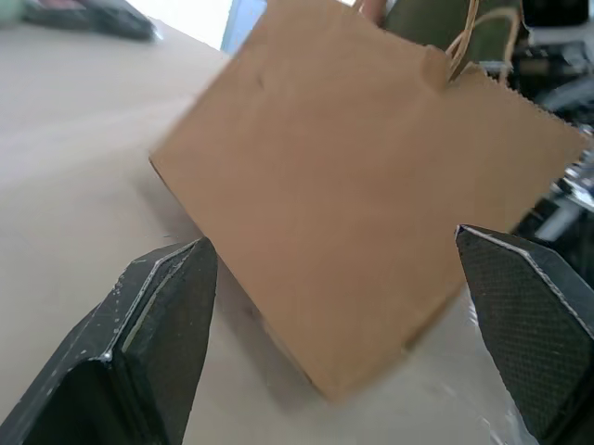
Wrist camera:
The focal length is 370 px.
camera-to-spot at pixel column 431, row 379 distance - 21.8 centimeters
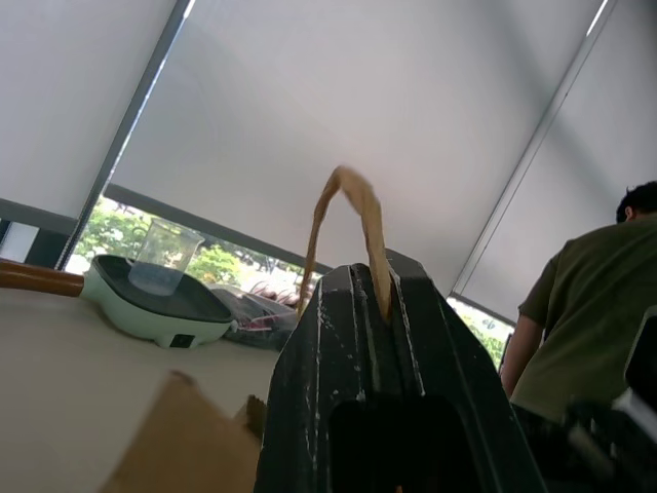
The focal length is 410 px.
camera-to-spot at pixel column 214, row 105 distance - 80.1 centimeters
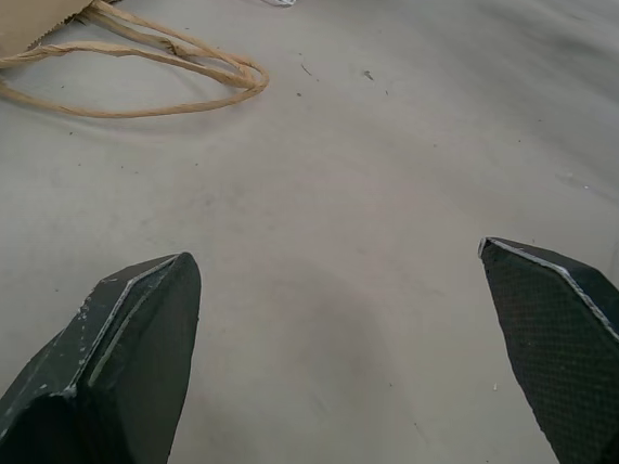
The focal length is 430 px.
camera-to-spot at pixel column 544, row 181 distance - 21.7 centimeters
